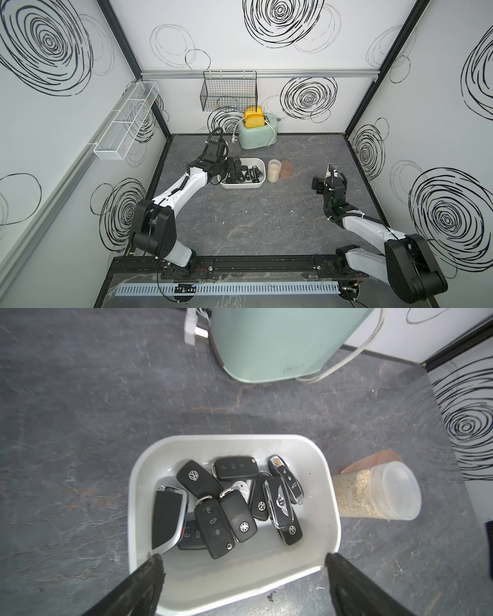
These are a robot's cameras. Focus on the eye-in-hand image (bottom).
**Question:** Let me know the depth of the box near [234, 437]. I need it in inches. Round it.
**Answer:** 8 in

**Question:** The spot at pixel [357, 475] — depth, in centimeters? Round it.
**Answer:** 23 cm

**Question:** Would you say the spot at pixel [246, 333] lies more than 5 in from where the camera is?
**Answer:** Yes

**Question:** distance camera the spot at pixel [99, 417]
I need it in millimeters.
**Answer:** 229 mm

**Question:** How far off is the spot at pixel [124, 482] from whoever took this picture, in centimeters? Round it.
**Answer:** 22 cm

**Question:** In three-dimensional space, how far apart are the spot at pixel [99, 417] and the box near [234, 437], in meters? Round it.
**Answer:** 0.18 m

